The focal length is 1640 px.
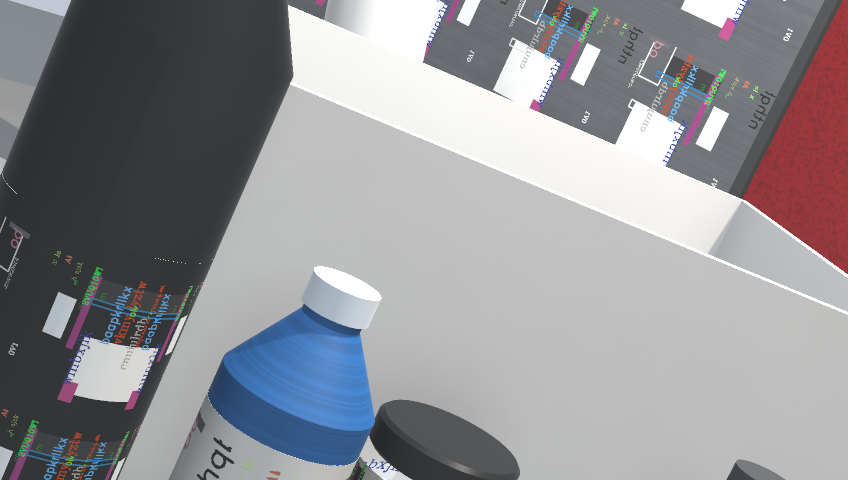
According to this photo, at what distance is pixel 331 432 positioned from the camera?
648mm

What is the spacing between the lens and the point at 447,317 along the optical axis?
29.13 inches

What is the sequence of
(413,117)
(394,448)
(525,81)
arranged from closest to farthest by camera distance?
(394,448)
(413,117)
(525,81)

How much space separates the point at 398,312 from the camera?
73.5 centimetres

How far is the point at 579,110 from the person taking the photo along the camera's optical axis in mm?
1305

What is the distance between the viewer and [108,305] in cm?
60.5

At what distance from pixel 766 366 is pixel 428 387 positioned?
0.164m

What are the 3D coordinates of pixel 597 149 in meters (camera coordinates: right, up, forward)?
(0.111, 0.058, 1.043)

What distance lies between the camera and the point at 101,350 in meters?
0.610

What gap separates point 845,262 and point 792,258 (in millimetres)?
1077

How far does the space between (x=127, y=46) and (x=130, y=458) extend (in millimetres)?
224

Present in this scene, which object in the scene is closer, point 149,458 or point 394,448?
point 394,448

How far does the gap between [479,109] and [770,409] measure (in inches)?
12.39

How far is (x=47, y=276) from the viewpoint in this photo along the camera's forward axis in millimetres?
600

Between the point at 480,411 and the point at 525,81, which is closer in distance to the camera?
the point at 480,411

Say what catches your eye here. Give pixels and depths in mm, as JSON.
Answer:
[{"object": "bottle", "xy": [290, 394], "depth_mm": 645}]

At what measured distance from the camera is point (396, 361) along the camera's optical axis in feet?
2.433

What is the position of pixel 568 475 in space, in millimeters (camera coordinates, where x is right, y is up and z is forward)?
(68, -112, 775)
